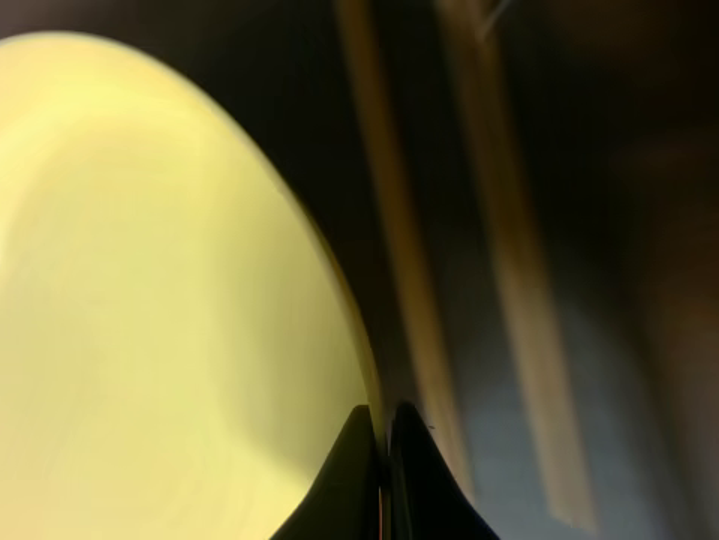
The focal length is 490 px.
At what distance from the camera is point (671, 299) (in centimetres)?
15.1

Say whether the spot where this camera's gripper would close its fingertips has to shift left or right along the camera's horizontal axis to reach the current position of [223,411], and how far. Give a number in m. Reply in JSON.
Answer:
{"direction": "left", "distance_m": 0.041}

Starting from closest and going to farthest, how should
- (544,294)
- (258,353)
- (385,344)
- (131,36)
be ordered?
(258,353)
(544,294)
(385,344)
(131,36)

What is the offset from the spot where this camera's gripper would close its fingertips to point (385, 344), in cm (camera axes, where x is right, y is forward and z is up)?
(0.8, 9.6, 0.5)

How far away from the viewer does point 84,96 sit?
14.9 cm

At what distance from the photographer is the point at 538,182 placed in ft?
0.549

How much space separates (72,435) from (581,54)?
8.19 inches

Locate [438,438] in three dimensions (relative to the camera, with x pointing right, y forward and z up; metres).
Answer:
(0.030, 0.181, -0.063)

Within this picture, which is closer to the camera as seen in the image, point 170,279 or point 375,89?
point 170,279

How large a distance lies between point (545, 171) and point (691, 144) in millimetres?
44

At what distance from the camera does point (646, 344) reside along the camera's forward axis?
0.153 meters

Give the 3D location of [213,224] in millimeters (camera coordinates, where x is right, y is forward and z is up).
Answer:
(-43, 144, 13)

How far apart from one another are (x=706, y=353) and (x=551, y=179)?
73 millimetres

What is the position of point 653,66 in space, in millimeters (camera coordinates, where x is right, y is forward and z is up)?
(96, 154, 66)

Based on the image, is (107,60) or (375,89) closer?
(107,60)

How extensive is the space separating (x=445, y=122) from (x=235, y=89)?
102 mm

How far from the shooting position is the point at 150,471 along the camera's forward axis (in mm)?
148

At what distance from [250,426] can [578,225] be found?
0.403ft

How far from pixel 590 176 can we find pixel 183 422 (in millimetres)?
151

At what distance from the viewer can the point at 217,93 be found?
0.747 ft

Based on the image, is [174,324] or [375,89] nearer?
[174,324]

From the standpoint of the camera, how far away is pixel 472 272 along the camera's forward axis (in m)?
0.176

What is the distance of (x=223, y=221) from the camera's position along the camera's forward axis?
143 millimetres

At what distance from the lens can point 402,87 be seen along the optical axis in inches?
7.41

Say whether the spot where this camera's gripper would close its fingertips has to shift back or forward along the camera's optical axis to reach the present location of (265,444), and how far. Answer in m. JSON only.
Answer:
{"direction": "forward", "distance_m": 0.040}

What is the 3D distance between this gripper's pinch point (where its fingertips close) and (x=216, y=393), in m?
0.064

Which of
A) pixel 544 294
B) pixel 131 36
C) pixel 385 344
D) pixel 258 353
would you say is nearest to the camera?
pixel 258 353
